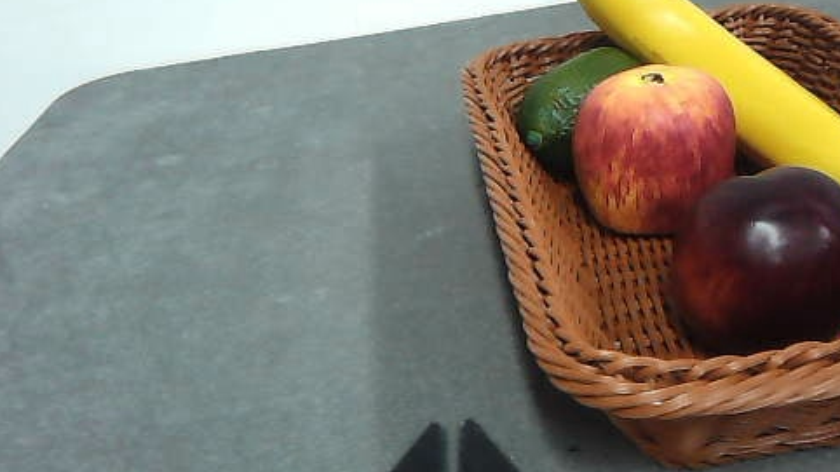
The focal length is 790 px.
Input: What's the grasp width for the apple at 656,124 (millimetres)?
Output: Maybe 66 millimetres.
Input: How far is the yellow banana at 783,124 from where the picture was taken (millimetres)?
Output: About 350 millimetres from the camera.
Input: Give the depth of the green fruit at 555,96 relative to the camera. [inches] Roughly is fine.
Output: Approximately 15 inches.
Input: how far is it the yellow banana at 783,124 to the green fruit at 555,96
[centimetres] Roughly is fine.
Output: The distance is about 10 centimetres.
